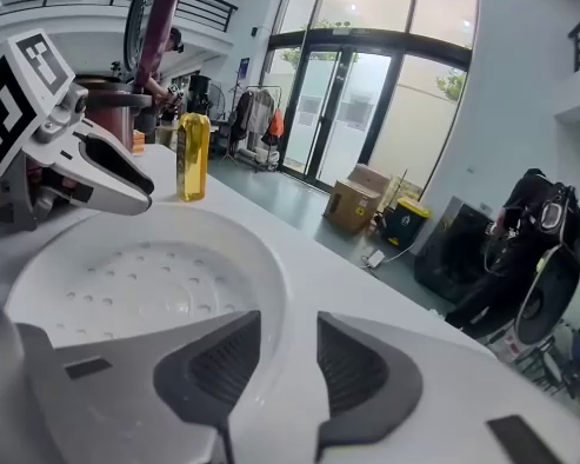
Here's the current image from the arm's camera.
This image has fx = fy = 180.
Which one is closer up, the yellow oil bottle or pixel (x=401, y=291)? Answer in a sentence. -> Of the yellow oil bottle and pixel (x=401, y=291), the lower depth value goes to the yellow oil bottle.
